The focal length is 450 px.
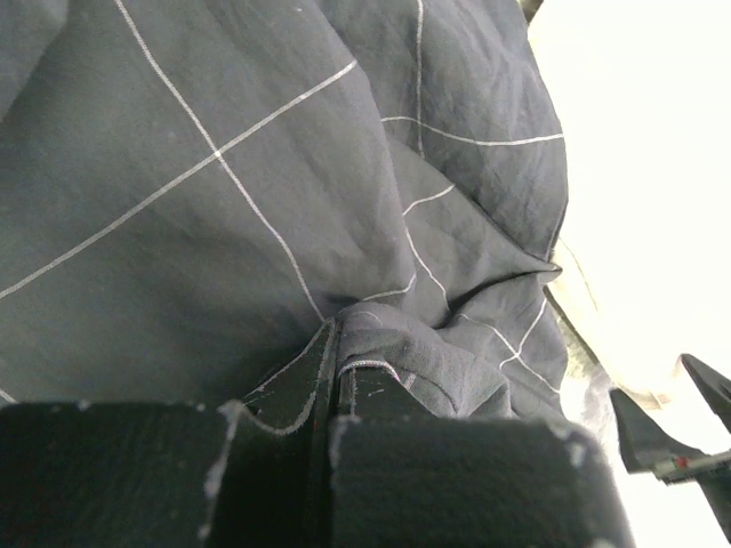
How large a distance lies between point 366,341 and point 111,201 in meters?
0.093

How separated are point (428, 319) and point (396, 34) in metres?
0.144

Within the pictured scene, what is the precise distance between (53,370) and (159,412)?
147 mm

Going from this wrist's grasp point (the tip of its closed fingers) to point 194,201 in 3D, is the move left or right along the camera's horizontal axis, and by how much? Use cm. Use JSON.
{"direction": "left", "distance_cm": 5.1}

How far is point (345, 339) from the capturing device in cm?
12.3

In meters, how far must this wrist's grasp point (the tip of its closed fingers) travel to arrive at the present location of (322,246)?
0.041

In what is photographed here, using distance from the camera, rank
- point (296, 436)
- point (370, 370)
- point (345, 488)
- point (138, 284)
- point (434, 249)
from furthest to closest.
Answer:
point (434, 249)
point (138, 284)
point (370, 370)
point (296, 436)
point (345, 488)

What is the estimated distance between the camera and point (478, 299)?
0.261m

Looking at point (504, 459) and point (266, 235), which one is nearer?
point (504, 459)

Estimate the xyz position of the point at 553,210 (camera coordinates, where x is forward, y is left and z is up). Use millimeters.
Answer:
(242, -103, 36)

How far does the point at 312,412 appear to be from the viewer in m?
0.076

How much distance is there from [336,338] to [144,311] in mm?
77

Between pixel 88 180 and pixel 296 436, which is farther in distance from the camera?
pixel 88 180

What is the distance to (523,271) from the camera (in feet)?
0.879

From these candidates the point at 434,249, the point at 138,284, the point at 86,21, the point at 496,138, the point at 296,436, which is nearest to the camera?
the point at 296,436

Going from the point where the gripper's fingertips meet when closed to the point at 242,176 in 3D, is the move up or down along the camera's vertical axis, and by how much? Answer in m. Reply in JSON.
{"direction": "up", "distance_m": 0.053}

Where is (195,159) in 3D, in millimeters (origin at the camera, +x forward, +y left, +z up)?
(148, 56, 39)

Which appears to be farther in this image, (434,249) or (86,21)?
(434,249)

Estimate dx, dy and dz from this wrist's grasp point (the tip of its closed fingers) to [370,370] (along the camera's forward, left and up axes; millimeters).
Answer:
(-50, -7, -3)

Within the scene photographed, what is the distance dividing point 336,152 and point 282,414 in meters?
0.118

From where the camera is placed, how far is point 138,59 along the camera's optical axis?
13.7 cm

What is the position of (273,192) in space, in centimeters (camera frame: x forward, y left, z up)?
(16.4, 3.3, 3.1)

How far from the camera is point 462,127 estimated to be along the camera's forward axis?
8.34 inches

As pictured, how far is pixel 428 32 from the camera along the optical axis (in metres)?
0.190

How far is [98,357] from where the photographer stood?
0.506 feet

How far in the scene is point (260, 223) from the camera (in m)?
0.162
